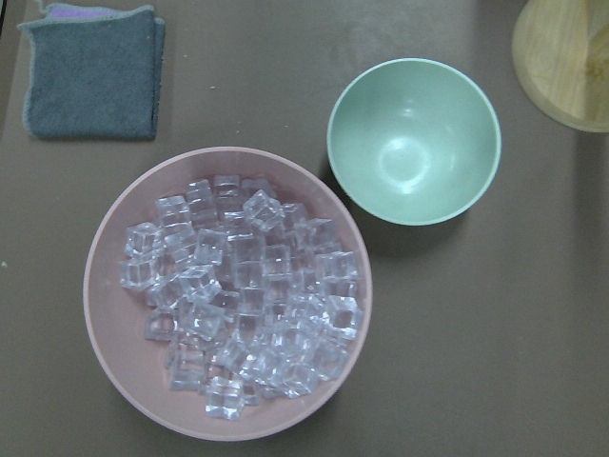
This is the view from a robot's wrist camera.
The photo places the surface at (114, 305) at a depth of 327 millimetres.
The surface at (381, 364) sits 381 millimetres from the camera.
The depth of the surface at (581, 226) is 383 millimetres.
